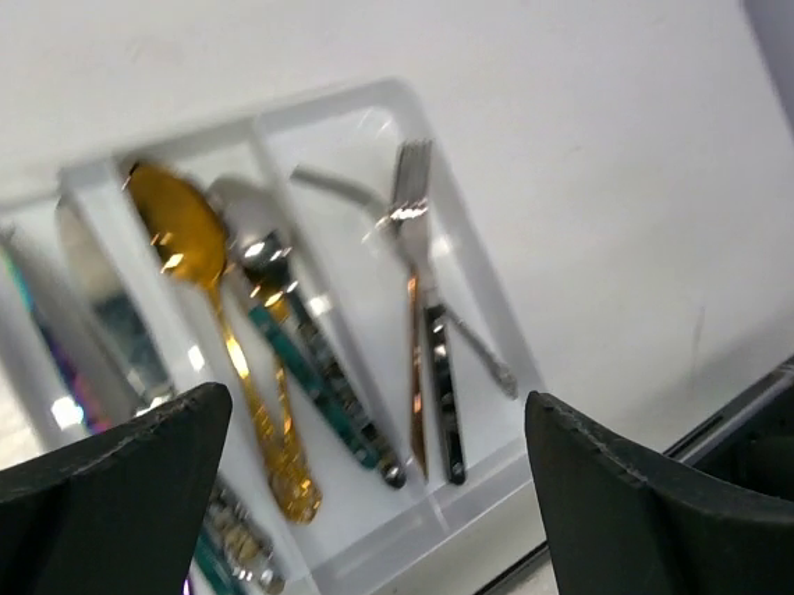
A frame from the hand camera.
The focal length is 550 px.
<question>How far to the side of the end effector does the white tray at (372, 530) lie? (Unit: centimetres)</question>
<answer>Left by 0.8 centimeters.</answer>
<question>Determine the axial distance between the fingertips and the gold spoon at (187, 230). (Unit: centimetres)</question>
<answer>13.9 centimeters.</answer>
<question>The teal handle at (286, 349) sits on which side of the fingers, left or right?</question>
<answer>Left.</answer>
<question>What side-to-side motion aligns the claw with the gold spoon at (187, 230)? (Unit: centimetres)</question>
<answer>Left by 10.3 centimeters.</answer>
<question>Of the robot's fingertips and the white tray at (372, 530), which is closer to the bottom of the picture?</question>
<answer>The white tray at (372, 530).</answer>
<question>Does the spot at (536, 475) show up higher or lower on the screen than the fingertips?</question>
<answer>Lower.</answer>
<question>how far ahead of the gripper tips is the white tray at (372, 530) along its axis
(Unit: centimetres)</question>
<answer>3.9 centimeters.</answer>
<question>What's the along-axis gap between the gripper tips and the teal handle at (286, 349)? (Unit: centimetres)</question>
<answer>10.8 centimeters.</answer>
